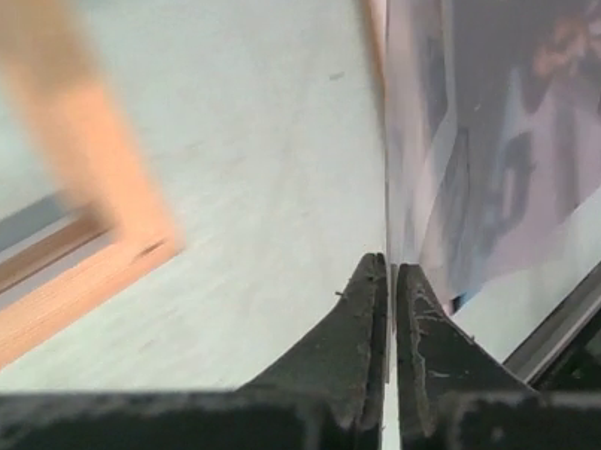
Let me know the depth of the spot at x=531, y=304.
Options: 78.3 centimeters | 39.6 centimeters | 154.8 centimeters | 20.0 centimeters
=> 39.6 centimeters
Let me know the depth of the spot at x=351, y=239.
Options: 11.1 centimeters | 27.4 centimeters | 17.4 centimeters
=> 27.4 centimeters
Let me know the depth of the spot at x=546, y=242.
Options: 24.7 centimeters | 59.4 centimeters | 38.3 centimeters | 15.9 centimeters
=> 38.3 centimeters
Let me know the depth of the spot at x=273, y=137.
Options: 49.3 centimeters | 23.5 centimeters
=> 23.5 centimeters
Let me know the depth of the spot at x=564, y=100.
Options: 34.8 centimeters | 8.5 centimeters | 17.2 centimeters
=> 34.8 centimeters
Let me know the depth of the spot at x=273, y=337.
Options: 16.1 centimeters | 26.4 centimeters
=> 26.4 centimeters
